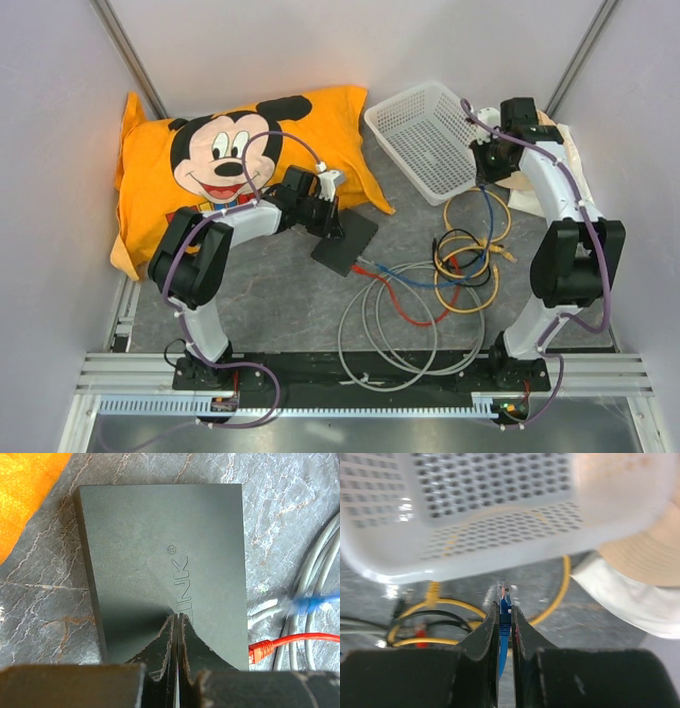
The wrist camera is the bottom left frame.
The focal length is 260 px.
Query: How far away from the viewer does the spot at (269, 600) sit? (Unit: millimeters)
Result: 223 millimeters
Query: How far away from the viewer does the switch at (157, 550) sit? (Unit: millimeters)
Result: 143 millimeters
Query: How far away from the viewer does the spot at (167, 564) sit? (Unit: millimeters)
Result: 146 millimeters
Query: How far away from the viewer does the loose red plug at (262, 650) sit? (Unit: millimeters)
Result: 201 millimeters
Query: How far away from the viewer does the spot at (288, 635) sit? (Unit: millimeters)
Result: 232 millimeters
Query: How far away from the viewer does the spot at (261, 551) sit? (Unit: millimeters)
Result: 210 millimeters
